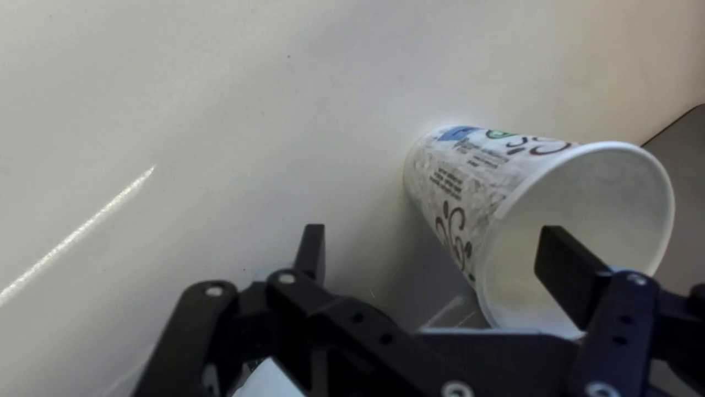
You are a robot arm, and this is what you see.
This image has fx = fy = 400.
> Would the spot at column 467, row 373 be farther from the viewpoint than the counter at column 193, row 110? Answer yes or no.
no
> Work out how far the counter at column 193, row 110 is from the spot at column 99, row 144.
0.049 meters
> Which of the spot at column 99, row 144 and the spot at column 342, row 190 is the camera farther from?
the spot at column 342, row 190
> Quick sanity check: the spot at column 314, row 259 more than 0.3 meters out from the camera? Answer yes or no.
no
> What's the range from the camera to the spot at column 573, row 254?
0.135 meters
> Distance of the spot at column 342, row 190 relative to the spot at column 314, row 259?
0.126 meters
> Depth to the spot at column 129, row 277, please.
0.234 meters
